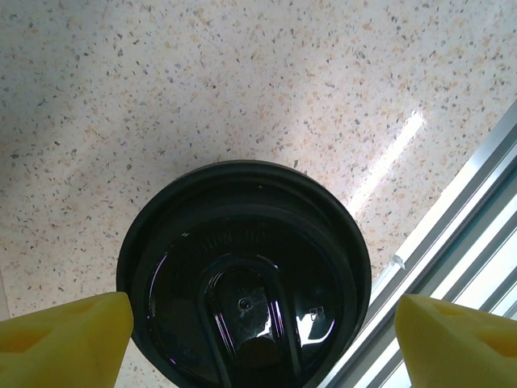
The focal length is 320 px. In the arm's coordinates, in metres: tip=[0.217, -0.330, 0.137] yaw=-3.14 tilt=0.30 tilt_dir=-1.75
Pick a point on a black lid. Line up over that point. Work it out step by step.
Black lid: pixel (245, 276)
Going straight down, the gripper lands at: (261, 294)
Error right in the image ≈ -0.005 m
Error up in the image ≈ 0.006 m
Image right, in the arm's axes = (cos(yaw), sin(yaw)) = (cos(-3.14), sin(-3.14)) = (-1.000, -0.002)
Image up, in the arm's axes = (-sin(yaw), cos(yaw)) = (0.002, -1.000)
Move = error right × image right + error up × image up = -0.005 × (-1.000, -0.002) + 0.006 × (0.002, -1.000) = (0.005, -0.006) m
Target = tip + move = (0.217, -0.330) + (0.005, -0.006) = (0.222, -0.336) m
Length of the move = √(0.005² + (-0.006)²) = 0.008 m
Lined up already (within 0.02 m)? 0.008 < 0.02, so yes
